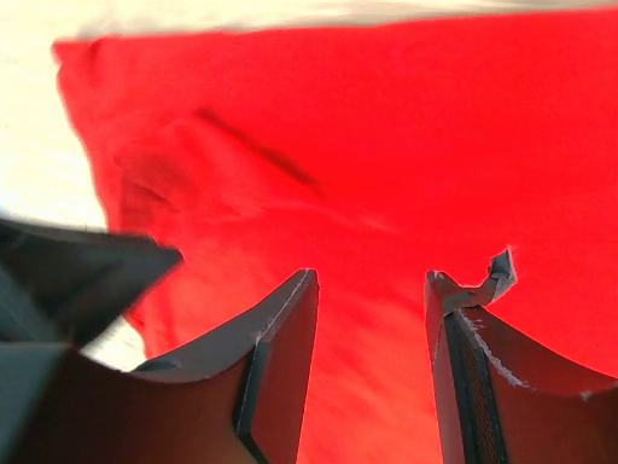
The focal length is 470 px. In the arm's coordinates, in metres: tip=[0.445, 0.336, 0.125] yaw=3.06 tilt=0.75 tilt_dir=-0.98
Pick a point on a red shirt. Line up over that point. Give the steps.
Red shirt: pixel (535, 152)
Where the gripper would land: (476, 206)
Gap right in the picture ≈ 0.026 m
Gap up in the picture ≈ 0.029 m
Picture right, in the arm's axes = (cos(yaw), sin(yaw)) = (cos(3.06), sin(3.06)) = (-0.997, 0.082)
Picture up, in the arm's axes = (-sin(yaw), cos(yaw)) = (-0.082, -0.997)
Move = gap right × picture right + gap up × picture up = 0.026 × (-0.997, 0.082) + 0.029 × (-0.082, -0.997) = (-0.028, -0.027) m
Target = tip + move = (0.445, 0.336) + (-0.028, -0.027) = (0.417, 0.309) m
Distance to move = √((-0.028)² + (-0.027)²) = 0.039 m
Lined up before moving (within 0.02 m)? 0.039 ≥ 0.02, so no
